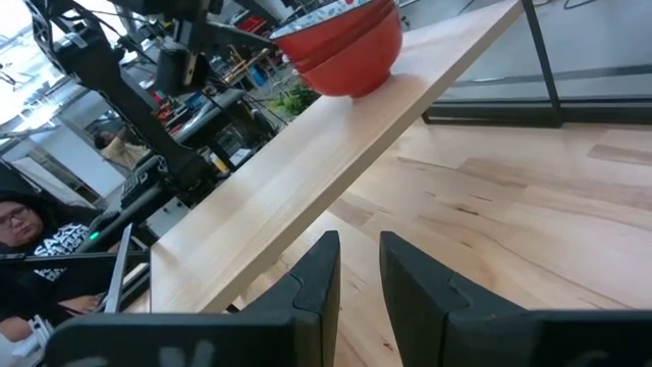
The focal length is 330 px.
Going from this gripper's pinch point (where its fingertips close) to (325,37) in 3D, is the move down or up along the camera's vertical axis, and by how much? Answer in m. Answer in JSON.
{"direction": "up", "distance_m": 0.138}

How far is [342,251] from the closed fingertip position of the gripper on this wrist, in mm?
300

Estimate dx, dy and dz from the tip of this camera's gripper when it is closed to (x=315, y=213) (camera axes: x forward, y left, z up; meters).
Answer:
(0.122, 0.019, -0.001)

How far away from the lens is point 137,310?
0.632 m

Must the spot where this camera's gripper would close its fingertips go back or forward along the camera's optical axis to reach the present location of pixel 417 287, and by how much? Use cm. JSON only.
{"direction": "back", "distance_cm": 3.7}

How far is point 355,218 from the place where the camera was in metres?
0.441

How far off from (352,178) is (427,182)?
0.202 metres

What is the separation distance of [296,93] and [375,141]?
0.489m

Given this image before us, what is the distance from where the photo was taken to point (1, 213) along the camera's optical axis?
4.380 ft

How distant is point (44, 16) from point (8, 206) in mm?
1313

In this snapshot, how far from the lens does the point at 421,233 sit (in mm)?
353

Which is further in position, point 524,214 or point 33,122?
point 33,122

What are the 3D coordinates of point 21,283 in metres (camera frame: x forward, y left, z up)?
(0.583, 0.544, -0.176)

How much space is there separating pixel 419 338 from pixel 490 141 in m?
0.386

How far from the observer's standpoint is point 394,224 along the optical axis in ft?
1.272

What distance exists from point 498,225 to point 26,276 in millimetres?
766

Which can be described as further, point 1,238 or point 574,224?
point 1,238

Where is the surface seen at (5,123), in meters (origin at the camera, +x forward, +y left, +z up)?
(3.102, 3.047, 0.581)

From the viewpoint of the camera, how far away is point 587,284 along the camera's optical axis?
0.226 metres

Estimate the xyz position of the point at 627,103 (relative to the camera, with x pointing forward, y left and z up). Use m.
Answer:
(0.306, -0.280, 0.076)

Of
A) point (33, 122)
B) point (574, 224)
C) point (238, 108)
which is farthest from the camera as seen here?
point (33, 122)

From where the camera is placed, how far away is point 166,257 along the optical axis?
1.018 feet

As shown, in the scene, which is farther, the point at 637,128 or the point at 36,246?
the point at 36,246

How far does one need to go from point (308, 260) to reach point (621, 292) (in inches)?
9.45

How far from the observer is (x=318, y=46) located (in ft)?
0.888

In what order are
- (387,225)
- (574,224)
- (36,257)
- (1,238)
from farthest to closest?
(1,238)
(36,257)
(387,225)
(574,224)

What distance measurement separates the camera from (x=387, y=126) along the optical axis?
0.248 meters
